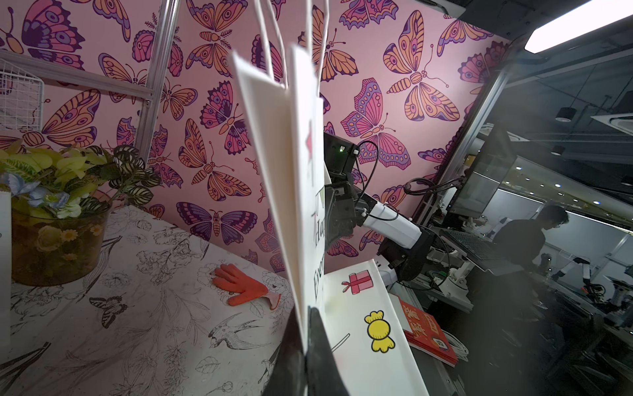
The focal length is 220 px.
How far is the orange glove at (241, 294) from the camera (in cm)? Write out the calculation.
Actual size ≈ 9.8 cm
Endpoints: (234, 305), (252, 278)
Size in the image = sqrt((252 - 234)^2 + (305 - 278)^2) = 32 px
Depth = focal length * actual size / size in the image = 220 * 9.8 / 32 = 67.4 cm
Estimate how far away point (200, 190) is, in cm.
83.5
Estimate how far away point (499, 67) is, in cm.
61.3
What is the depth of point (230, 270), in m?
0.72
